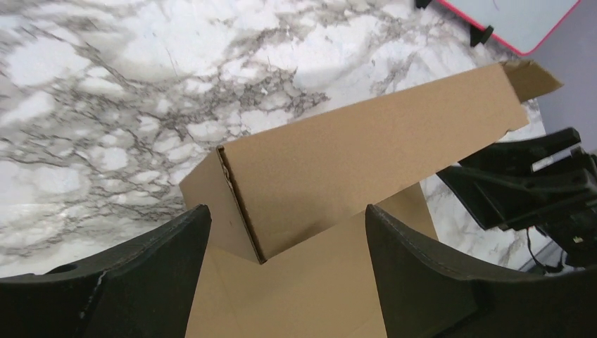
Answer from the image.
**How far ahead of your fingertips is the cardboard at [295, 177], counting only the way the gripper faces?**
Approx. 1.8 cm.

